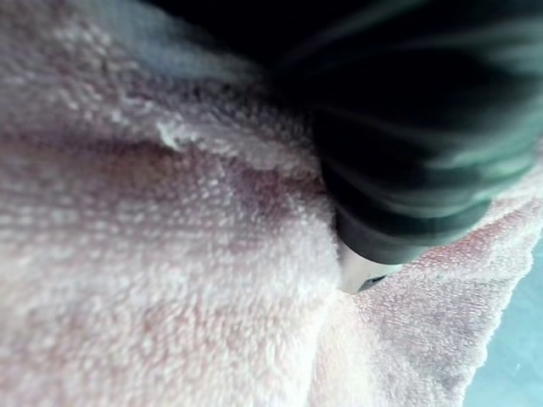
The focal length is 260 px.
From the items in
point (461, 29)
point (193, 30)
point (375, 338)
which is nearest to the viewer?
point (461, 29)

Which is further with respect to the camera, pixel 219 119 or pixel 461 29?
pixel 219 119

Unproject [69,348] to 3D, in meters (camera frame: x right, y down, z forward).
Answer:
(-0.052, 0.033, 0.063)

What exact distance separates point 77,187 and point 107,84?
0.026 metres

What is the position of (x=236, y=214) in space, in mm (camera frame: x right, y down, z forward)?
(-12, 1, 74)

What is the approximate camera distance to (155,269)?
7.0 cm

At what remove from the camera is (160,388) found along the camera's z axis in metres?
0.074

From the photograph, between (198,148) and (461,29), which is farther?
(198,148)

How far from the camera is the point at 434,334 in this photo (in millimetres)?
116

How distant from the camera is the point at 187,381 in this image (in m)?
0.078

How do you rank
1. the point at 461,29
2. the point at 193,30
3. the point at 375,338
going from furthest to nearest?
the point at 375,338 → the point at 193,30 → the point at 461,29

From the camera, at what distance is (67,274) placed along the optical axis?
2.45 inches

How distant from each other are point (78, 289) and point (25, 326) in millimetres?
12

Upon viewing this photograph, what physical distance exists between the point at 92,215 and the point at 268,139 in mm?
51

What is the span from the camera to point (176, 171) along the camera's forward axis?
70 mm

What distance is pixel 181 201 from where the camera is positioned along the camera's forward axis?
70mm

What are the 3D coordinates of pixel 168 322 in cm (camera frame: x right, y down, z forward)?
(-3.2, 3.2, 7.4)

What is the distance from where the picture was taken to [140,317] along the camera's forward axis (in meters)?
0.071

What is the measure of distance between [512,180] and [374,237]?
41mm

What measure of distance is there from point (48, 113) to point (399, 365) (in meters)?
0.155

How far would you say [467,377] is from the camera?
11.8 cm

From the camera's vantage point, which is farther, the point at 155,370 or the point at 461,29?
the point at 155,370
